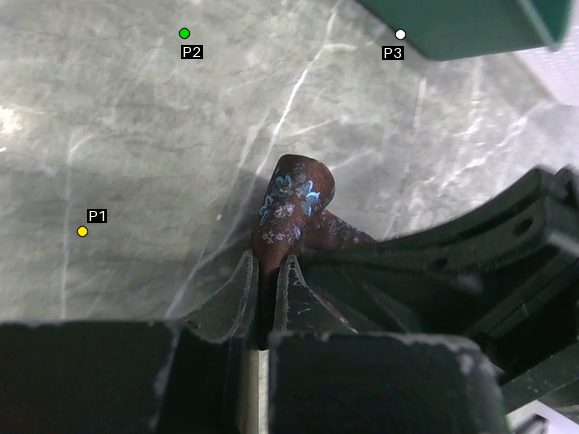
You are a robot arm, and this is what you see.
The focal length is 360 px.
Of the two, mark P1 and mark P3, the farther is mark P3.
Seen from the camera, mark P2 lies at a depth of 16 cm.
